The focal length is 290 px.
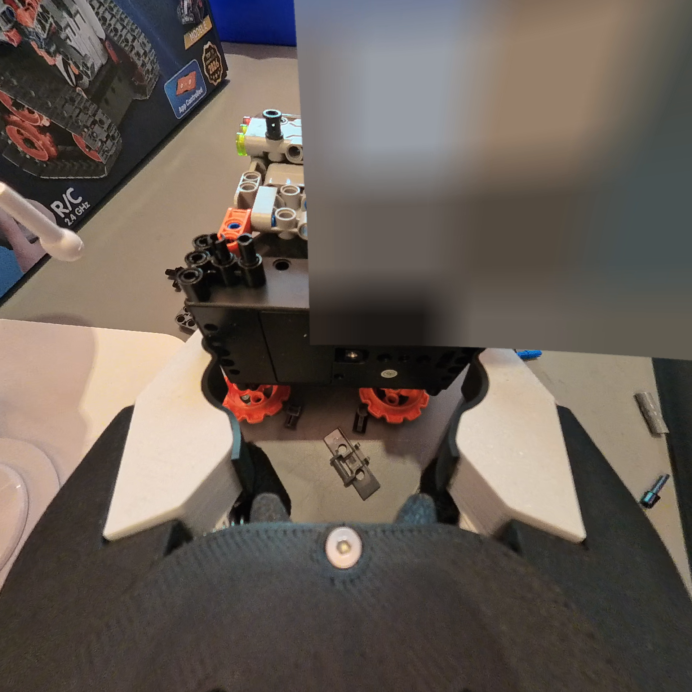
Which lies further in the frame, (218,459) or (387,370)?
(387,370)

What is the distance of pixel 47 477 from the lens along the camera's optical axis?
148 mm

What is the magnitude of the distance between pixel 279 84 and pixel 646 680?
1.474 feet

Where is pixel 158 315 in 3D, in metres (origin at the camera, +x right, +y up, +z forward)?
(-0.127, 0.021, 0.197)

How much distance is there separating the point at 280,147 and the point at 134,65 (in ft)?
0.726

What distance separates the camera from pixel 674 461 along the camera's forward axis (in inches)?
6.45

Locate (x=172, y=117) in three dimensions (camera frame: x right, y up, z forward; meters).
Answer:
(-0.161, 0.211, 0.268)

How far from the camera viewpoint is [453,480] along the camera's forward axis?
70 millimetres

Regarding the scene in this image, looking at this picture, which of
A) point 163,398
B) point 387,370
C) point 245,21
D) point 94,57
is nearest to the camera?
point 163,398

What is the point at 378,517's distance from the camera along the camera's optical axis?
0.494 ft

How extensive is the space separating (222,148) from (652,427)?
0.389 meters

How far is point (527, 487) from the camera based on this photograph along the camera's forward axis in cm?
6.2

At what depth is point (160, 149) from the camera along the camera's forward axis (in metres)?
0.269

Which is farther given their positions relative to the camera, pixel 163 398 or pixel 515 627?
pixel 163 398

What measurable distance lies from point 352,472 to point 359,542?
111 mm

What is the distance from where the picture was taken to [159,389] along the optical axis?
0.288 ft

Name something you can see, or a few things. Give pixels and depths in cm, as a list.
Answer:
- printed kit box [93, 93]: 20.7 cm
- dark track link [352, 464]: 15.9 cm

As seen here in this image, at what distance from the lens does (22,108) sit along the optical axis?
17.6cm
